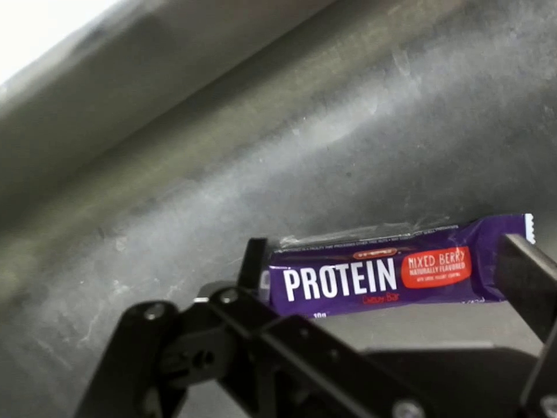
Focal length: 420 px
I need the actual distance from the spot at pixel (19,170) to the bar at (344,282), not the on-screen one. (Unit: centimetres)
approx. 15.0 centimetres
How far away does the spot at pixel (483,315) sit from the point where this was shot? (Unit: centimetres)
approx. 23.3 centimetres
Taking 40 centimetres as the threshold, is the spot at pixel (489,209) beyond it from the camera?
no
What's the z-distance of the bar at (344,282) from the camera? (Unit: centimetres)
approx. 21.6 centimetres
how far apart the spot at pixel (26,339) and the spot at pixel (346,299)
(Unit: centimetres)
approx. 18.1 centimetres
Depth of the spot at pixel (275,126) from the viewer? (Unit: centimetres)
approx. 21.7 centimetres
Is the spot at pixel (26,339) less than 20 centimetres from the camera?
no
